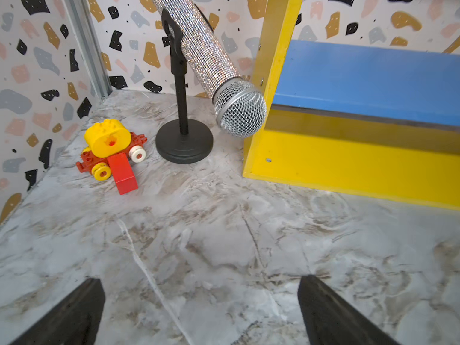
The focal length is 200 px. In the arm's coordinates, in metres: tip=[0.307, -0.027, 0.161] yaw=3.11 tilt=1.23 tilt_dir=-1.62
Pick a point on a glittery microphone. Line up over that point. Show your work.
Glittery microphone: at (206, 48)
Where the gripper would land: (194, 336)
Error right in the picture ≈ 0.004 m
Error up in the picture ≈ 0.198 m
Picture right, in the arm's axes = (cos(yaw), sin(yaw)) = (cos(3.11), sin(3.11)) = (-1.000, 0.032)
Picture up, in the arm's axes = (-sin(yaw), cos(yaw)) = (-0.032, -1.000)
Move = error right * picture right + error up * picture up = 0.004 * (-1.000, 0.032) + 0.198 * (-0.032, -1.000) = (-0.010, -0.198) m
Target = tip + move = (0.307, -0.027) + (-0.010, -0.198) = (0.297, -0.225) m
Distance to move = sqrt((-0.010)^2 + (-0.198)^2) = 0.198 m
Lined up already (within 0.02 m)? 0.198 >= 0.02, so no
